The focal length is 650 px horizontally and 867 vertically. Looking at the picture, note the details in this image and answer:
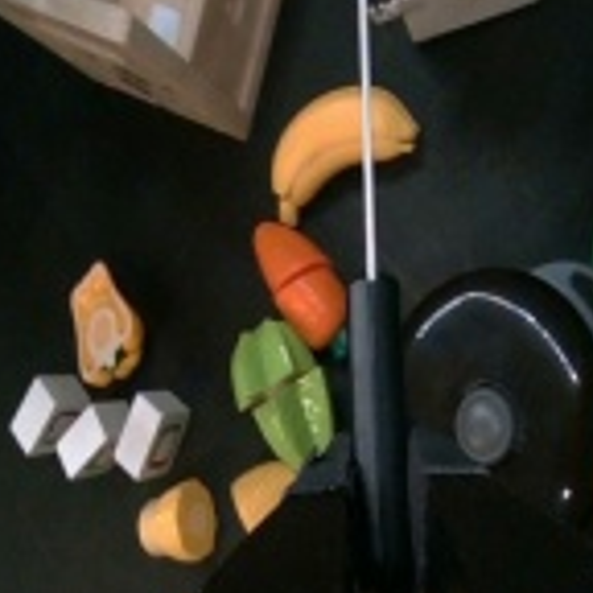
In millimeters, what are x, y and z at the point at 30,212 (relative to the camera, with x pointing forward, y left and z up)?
(502, 196, 46)

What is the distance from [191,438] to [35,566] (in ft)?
0.497

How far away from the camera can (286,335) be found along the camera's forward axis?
0.374 m

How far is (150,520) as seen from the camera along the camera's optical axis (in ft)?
1.339

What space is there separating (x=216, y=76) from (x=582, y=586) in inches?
13.64

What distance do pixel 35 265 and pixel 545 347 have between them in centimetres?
37.1

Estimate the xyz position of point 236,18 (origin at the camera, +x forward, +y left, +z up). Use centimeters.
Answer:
(39.5, 3.4, 12.1)

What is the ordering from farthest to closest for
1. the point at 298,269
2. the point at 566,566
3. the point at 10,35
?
the point at 10,35
the point at 298,269
the point at 566,566

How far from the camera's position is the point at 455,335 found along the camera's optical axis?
1.015 feet

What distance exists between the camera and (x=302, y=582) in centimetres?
8.4

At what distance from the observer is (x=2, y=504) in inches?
19.46

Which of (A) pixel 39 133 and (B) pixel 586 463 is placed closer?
(B) pixel 586 463

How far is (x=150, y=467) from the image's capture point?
413mm

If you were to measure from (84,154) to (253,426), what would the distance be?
19.7cm

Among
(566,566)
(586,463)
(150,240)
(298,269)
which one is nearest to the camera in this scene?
(566,566)

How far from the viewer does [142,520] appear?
16.29 inches

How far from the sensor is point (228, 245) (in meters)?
0.435

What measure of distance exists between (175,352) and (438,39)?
226mm

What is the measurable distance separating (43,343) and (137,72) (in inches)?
7.75

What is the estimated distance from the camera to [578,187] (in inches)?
13.91

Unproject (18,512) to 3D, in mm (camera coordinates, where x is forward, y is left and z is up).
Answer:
(488, 207, -121)

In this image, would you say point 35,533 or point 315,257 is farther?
point 35,533

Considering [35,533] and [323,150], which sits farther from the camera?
[35,533]
